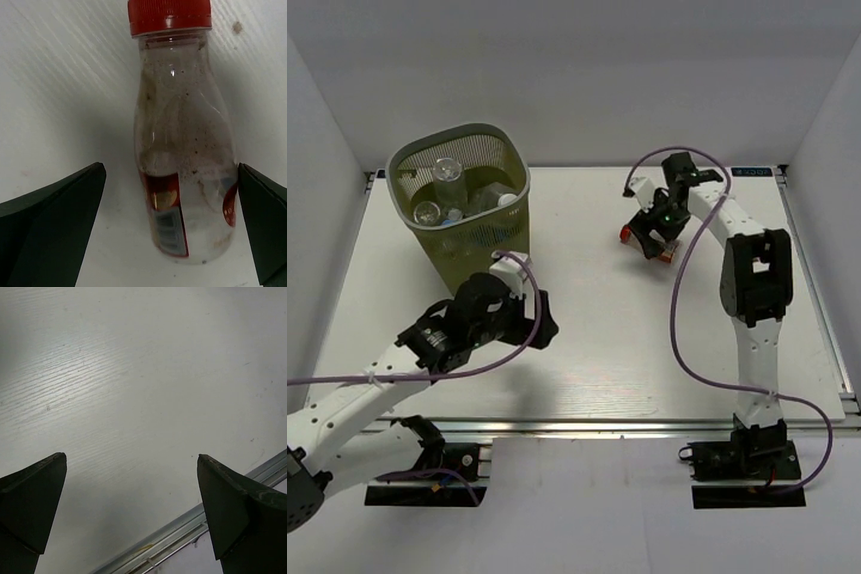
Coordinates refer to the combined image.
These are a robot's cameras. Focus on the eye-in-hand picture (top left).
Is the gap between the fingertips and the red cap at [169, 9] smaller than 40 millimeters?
no
